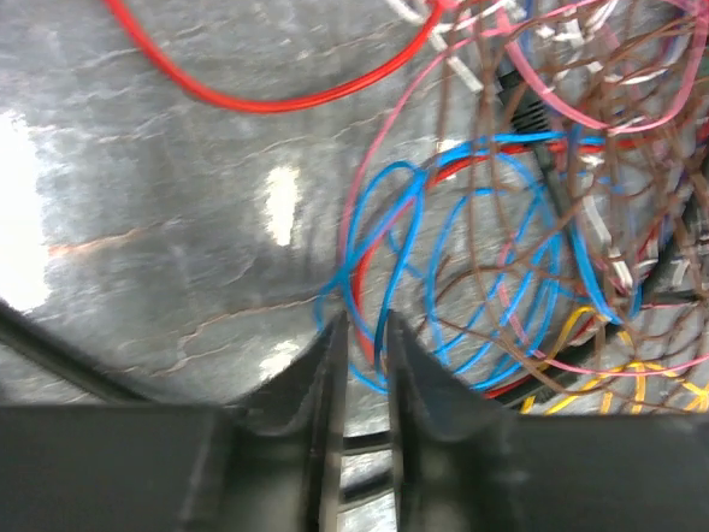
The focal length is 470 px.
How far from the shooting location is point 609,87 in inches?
7.04

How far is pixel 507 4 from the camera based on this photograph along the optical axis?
0.502 feet

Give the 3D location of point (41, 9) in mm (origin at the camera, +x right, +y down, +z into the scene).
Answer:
(-71, -58, 109)

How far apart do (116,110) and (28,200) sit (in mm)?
31

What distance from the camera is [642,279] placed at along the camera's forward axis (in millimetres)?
205

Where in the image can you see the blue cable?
(431, 277)

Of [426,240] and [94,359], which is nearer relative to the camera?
[94,359]

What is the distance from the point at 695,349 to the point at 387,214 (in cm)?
23.3

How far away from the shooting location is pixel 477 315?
0.187 m

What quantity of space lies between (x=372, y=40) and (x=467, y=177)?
2.24 inches

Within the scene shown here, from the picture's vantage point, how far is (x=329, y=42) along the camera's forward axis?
0.137 metres

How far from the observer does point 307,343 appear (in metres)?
0.159

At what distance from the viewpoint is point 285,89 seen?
0.135m

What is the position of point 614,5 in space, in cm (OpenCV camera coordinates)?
(9.8, -9.8, 17.2)

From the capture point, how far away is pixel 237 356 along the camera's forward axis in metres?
0.150

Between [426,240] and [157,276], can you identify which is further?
[426,240]

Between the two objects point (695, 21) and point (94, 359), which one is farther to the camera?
point (695, 21)

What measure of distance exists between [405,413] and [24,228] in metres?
0.104
